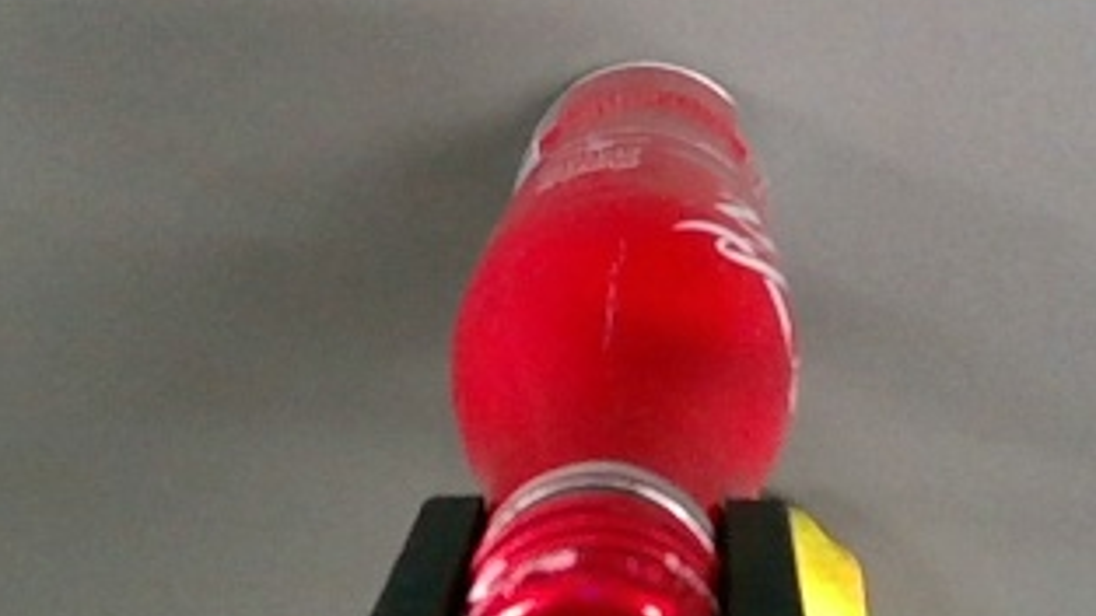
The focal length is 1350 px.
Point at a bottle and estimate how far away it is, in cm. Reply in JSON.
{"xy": [628, 330], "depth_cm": 16.1}
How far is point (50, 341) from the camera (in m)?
0.297
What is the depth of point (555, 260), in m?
0.171
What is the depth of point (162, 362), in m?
0.299
